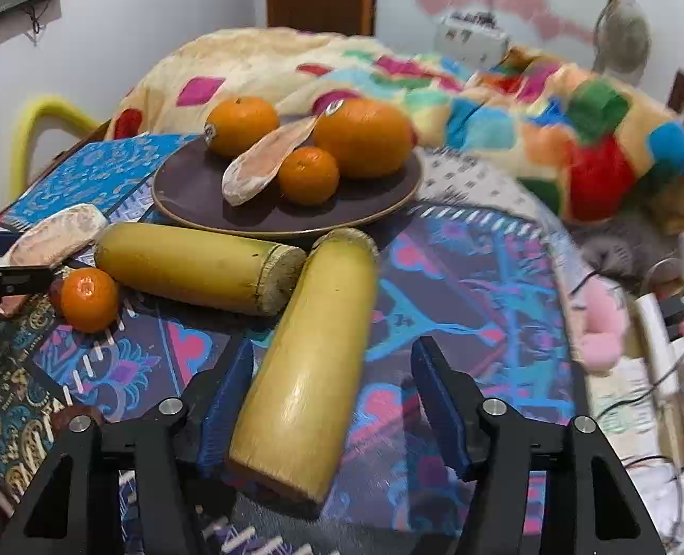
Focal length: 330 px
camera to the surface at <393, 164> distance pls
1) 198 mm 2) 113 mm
1
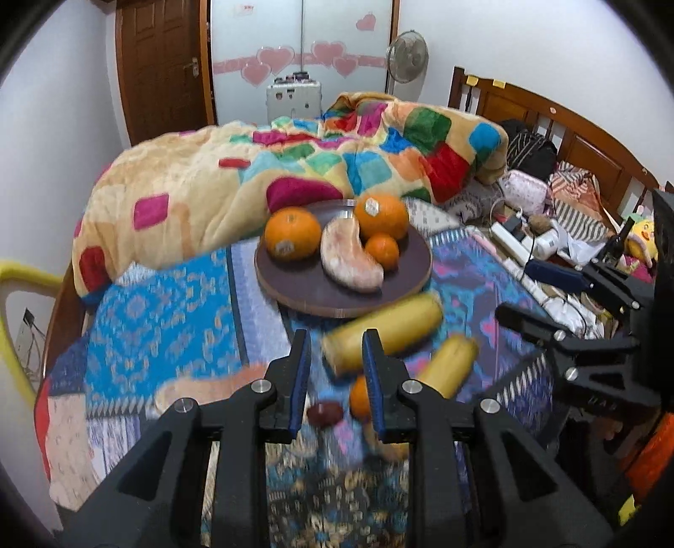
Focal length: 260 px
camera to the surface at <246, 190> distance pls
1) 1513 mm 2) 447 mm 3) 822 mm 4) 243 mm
2
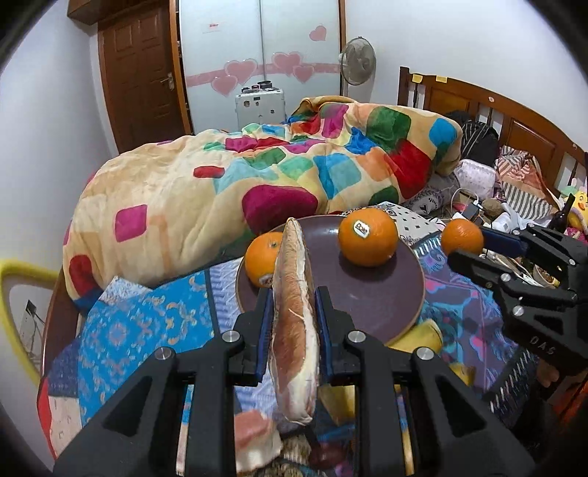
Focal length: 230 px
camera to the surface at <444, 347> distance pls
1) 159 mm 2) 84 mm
1
